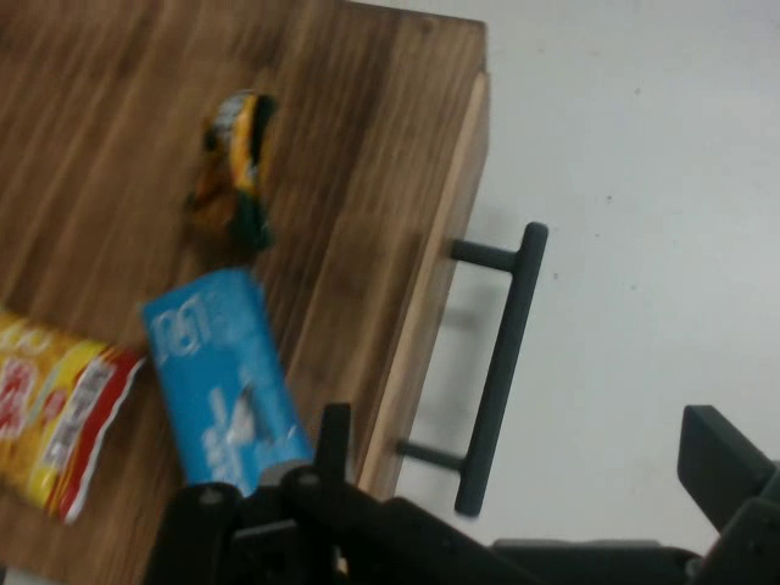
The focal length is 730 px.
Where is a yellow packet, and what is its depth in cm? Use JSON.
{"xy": [55, 421], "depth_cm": 35.1}
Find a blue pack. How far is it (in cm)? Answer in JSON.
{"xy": [226, 379], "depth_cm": 33.9}
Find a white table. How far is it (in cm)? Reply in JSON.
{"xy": [658, 135], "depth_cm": 54.0}
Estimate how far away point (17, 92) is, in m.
0.455
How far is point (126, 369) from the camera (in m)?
0.365
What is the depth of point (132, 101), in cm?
44.1
